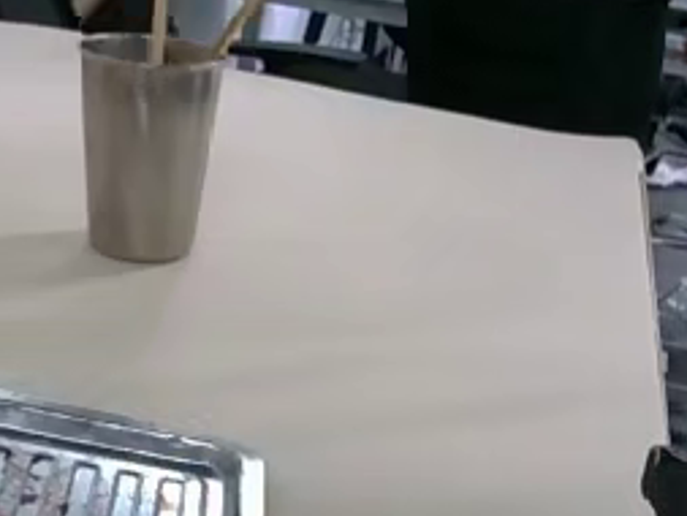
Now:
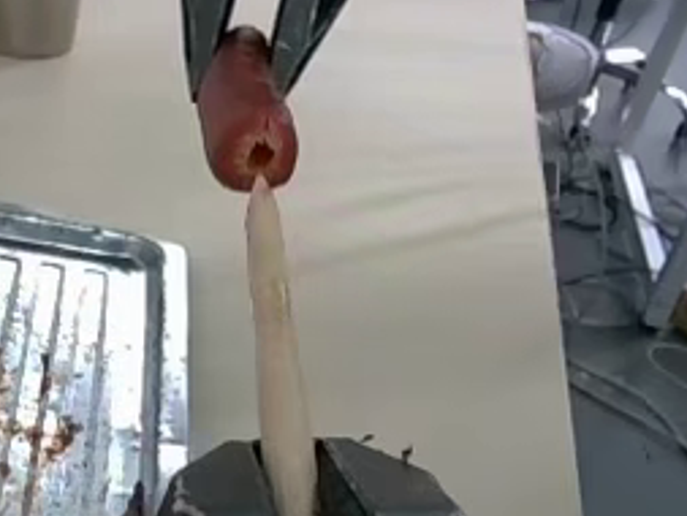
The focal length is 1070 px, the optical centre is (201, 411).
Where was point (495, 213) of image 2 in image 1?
[606, 429]
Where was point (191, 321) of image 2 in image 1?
out of view
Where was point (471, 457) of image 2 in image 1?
out of view
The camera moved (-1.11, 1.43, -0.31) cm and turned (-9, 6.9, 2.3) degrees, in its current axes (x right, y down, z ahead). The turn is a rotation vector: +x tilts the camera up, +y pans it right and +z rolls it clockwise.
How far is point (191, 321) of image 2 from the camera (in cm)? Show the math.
Same point in image 1: out of view, so can't triangulate
Depth ≈ 29.9 cm
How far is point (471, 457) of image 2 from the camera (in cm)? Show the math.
Same point in image 1: out of view, so can't triangulate
Depth ≈ 27.5 cm
